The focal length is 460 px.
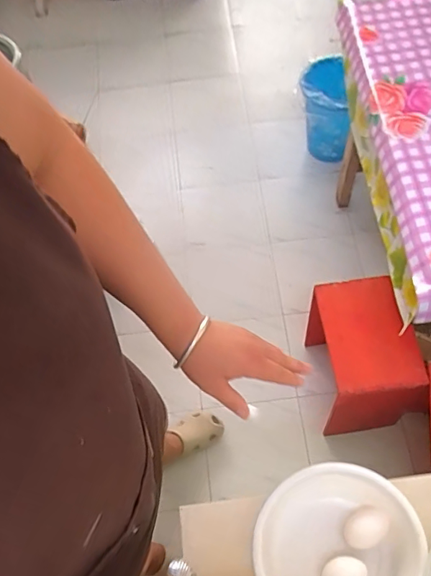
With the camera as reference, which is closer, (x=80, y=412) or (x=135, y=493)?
(x=80, y=412)

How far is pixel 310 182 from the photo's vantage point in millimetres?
1900

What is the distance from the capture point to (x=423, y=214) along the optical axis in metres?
1.07

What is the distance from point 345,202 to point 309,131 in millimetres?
289

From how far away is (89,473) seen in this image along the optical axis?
0.31 meters

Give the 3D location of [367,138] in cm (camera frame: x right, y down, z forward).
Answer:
(39.9, -35.6, 131.9)

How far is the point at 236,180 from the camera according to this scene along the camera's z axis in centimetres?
193.4

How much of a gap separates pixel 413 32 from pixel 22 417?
4.950 ft

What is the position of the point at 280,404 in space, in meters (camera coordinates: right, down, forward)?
(0.201, 0.365, 1.373)

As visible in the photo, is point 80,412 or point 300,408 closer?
point 80,412

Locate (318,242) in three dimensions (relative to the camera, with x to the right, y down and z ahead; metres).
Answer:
(0.377, -0.137, 1.743)

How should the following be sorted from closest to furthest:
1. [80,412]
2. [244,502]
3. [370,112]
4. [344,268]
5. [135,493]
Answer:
[80,412], [135,493], [244,502], [370,112], [344,268]

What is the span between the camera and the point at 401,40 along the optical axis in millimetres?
1424

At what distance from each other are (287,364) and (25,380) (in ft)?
1.10

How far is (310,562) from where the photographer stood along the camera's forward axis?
1.602 ft

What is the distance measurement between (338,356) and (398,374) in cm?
15.1

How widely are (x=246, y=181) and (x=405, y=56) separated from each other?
682mm

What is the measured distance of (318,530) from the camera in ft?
1.66

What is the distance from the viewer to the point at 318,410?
1392 mm

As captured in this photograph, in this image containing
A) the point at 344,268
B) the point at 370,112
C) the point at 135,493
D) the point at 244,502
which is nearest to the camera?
the point at 135,493

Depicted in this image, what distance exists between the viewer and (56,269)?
29.0 cm

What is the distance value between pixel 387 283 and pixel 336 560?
86.1 cm
